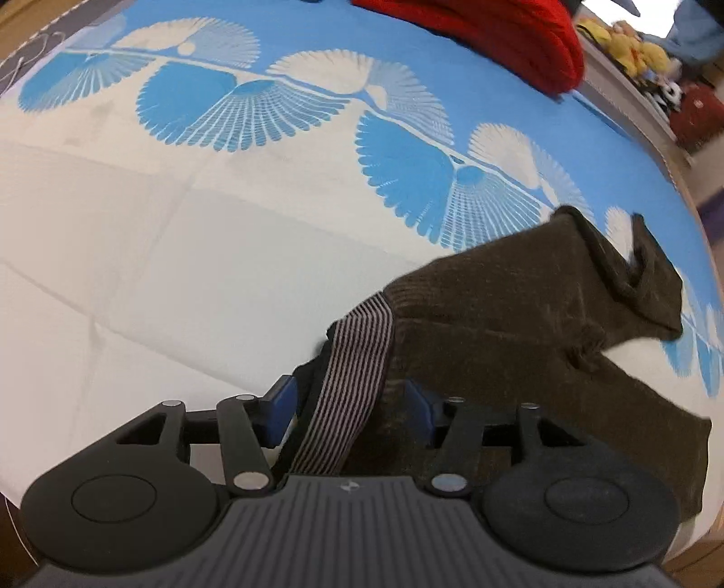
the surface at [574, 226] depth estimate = 15.3 inches
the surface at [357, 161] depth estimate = 13.6 inches
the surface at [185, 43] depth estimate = 14.1 inches
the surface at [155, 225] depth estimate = 10.2 inches
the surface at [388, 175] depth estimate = 13.9 inches
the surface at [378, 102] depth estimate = 15.7 inches
